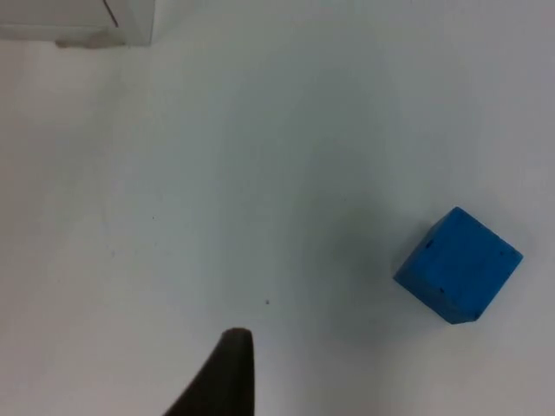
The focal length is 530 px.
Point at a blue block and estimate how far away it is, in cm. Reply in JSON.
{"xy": [459, 264], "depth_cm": 30.8}
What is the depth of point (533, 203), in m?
0.370
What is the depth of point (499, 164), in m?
0.377
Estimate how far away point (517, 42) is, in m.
0.401
